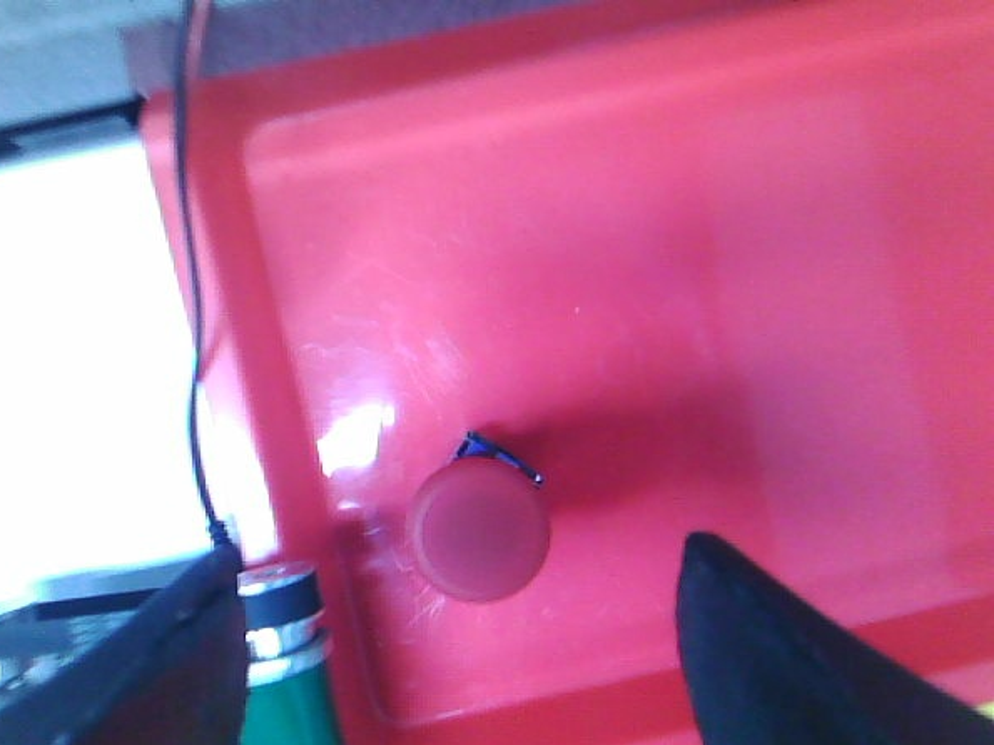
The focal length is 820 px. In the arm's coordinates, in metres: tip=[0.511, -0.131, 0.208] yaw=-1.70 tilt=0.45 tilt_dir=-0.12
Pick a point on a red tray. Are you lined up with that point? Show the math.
Red tray: at (665, 246)
Going straight down, the gripper lands at: (474, 539)
Offset right in the picture ~ 0.069 m
Offset up in the picture ~ 0.093 m
Picture right, in the arm's axes = (cos(yaw), sin(yaw)) = (cos(-1.70), sin(-1.70)) = (-0.129, -0.992)
Picture up, in the arm's axes = (-sin(yaw), cos(yaw)) = (0.992, -0.129)
Move = offset right * picture right + offset up * picture up = 0.069 * (-0.129, -0.992) + 0.093 * (0.992, -0.129) = (0.083, -0.080) m
Target = tip + move = (0.511, -0.131) + (0.083, -0.080) = (0.594, -0.211) m
Length of the move = sqrt(0.083**2 + (-0.080)**2) = 0.115 m
Lined up (within 0.02 m)? 0.115 >= 0.02, so no
